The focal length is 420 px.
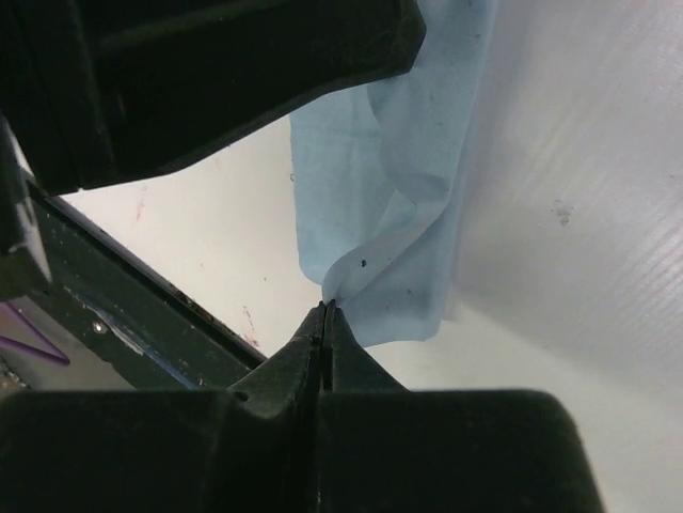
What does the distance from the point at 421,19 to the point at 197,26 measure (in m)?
0.056

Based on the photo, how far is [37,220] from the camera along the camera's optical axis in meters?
0.321

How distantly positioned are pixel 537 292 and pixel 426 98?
79mm

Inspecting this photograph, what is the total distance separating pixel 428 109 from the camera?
0.424 feet

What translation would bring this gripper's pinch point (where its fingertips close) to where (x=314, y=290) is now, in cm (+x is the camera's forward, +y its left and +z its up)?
(5.7, 0.9, 0.4)

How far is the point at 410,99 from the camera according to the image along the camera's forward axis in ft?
0.430

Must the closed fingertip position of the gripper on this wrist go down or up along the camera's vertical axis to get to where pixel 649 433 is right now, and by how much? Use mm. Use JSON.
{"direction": "down", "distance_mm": 44}

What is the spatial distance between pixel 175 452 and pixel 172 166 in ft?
0.171

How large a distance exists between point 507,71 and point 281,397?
114mm

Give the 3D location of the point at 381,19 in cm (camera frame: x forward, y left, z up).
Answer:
(8.7, -0.8, 5.0)

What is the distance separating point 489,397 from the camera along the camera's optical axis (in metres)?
0.034

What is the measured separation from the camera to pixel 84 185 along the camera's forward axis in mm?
61

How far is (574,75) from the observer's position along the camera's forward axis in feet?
0.387

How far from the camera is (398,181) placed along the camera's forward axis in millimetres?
147

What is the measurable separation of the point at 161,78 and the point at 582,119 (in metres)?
0.114

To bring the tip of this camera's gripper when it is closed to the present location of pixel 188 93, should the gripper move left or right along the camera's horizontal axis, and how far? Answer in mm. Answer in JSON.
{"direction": "left", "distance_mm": 21}

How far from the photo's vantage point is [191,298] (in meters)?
0.265

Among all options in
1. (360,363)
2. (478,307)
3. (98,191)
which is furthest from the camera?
(98,191)

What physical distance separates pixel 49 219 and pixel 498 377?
326mm

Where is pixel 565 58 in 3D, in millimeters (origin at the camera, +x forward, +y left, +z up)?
(117, -63, 57)

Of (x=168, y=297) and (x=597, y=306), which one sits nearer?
(x=597, y=306)

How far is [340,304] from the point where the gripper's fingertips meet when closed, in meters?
0.011

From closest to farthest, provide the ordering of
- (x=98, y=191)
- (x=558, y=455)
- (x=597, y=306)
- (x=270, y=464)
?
(x=558, y=455)
(x=270, y=464)
(x=597, y=306)
(x=98, y=191)

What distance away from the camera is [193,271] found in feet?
0.819

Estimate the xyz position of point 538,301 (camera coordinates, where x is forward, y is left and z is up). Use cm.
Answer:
(15.2, -7.1, -1.6)

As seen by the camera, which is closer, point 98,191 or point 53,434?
point 53,434

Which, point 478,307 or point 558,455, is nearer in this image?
point 558,455
